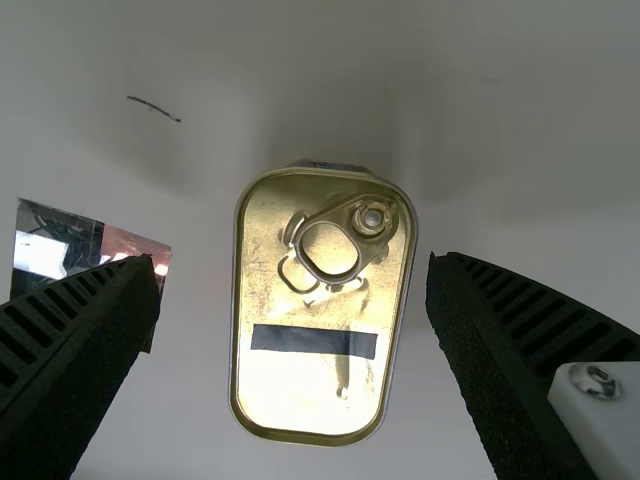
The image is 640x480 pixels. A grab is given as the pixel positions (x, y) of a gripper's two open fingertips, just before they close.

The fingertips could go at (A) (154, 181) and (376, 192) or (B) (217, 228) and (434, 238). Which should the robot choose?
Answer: B

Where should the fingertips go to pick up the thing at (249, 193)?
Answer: [[221, 278], [419, 294]]

